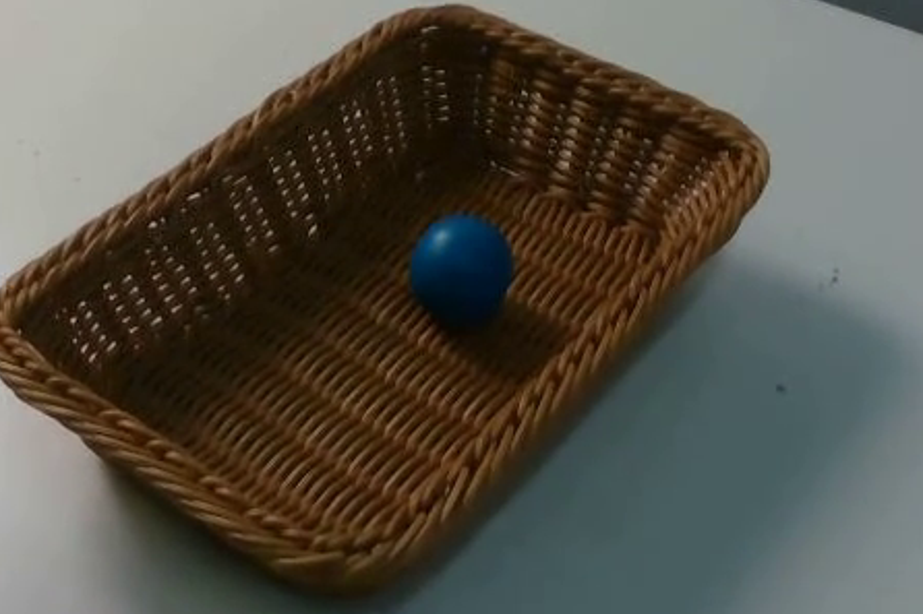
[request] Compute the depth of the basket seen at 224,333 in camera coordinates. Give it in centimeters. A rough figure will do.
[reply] 54 cm
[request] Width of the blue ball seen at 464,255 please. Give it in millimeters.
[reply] 42 mm
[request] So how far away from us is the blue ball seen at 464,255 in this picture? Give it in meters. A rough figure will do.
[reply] 0.52 m
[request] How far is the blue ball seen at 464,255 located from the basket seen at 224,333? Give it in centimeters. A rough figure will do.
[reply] 11 cm
